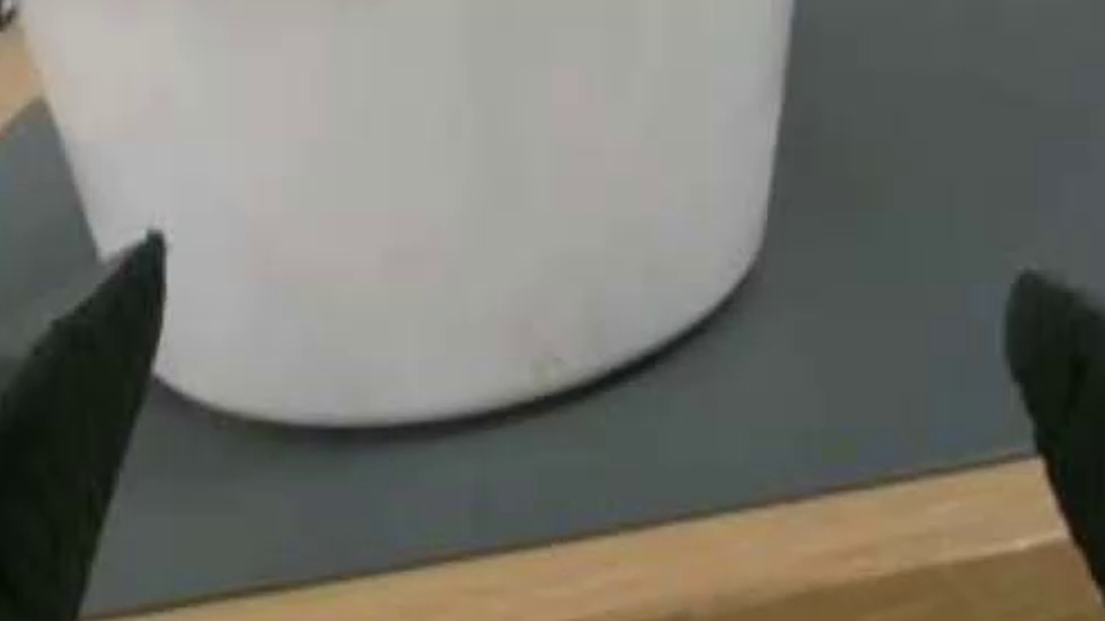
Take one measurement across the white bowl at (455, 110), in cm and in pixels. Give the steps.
Actual size ≈ 17.4 cm
Endpoints: (77, 179), (786, 51)
Size in pixels = √((786 − 77)² + (179 − 51)²) = 720 px
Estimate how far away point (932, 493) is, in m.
0.223
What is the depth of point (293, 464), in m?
0.256
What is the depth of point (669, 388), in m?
0.264
